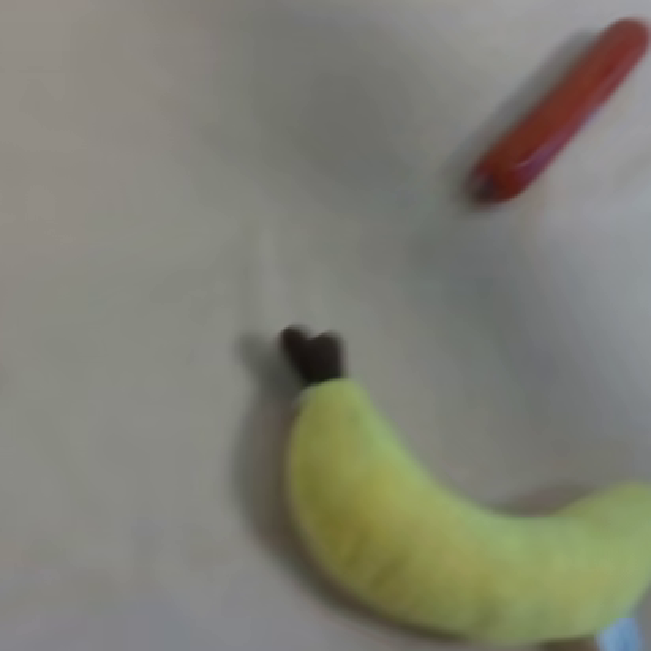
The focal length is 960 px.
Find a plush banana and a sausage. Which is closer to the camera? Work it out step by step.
Plush banana: pixel (443, 564), depth: about 34.0 cm
Sausage: pixel (520, 155), depth: about 47.9 cm
Compare the depths: 34.0 < 47.9
Closer to the camera: plush banana
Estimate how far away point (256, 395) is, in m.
0.394
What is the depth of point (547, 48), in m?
0.559
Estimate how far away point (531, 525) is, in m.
0.363
